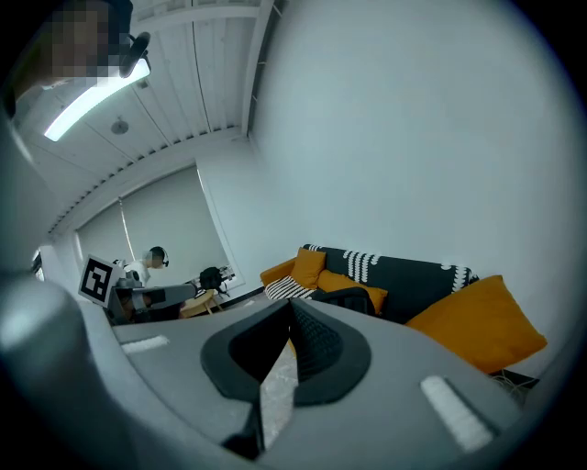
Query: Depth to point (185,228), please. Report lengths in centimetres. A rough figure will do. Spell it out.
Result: One hundred ninety-nine centimetres
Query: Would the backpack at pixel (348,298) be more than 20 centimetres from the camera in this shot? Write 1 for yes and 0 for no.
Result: 1
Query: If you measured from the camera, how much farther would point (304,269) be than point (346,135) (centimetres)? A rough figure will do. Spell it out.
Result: Sixty-seven centimetres
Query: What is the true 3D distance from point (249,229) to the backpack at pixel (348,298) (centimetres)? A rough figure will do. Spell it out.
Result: One hundred ninety-nine centimetres
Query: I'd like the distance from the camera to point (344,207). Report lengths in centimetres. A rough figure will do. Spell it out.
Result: Ninety-two centimetres
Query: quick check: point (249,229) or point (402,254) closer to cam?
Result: Point (402,254)
